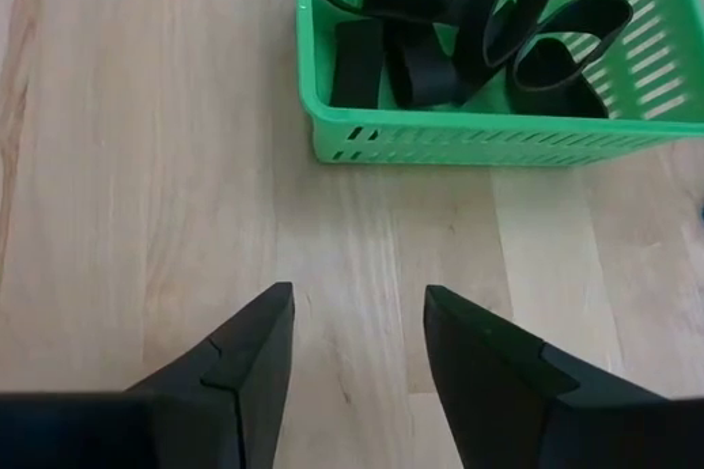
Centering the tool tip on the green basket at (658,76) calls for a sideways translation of one hundred twenty-one millimetres right.
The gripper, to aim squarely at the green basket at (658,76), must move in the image up.
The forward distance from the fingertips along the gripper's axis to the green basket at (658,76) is eighty-five millimetres.
